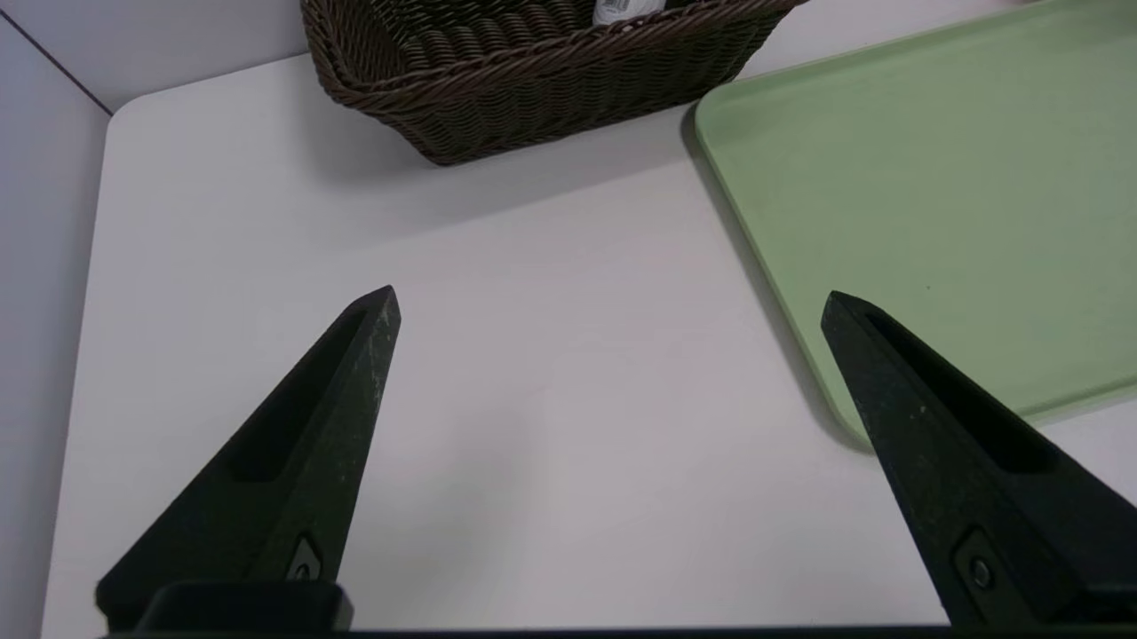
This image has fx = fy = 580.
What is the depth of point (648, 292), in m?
0.34
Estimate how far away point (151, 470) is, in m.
0.33
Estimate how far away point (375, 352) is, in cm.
10.7
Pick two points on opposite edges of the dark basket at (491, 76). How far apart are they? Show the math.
Actual size ≈ 25.8 cm
Opposite edges: (321, 82), (723, 82)
Apparent size = 723 − 321 = 402 px
